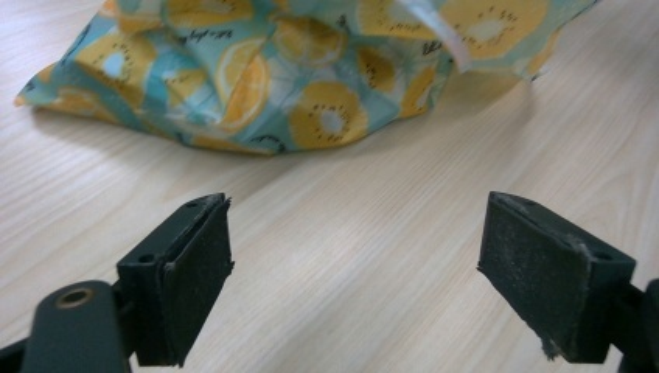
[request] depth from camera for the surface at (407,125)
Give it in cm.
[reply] Depth: 23.0 centimetres.
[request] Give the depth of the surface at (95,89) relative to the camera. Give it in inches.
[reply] It's 7.7 inches away.
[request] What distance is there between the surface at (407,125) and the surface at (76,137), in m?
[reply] Around 0.217 metres.
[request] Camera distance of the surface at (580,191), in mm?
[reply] Its depth is about 202 millimetres.
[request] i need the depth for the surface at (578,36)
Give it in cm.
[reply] That's 30.3 centimetres.
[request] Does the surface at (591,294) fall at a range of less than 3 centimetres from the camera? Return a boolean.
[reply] False
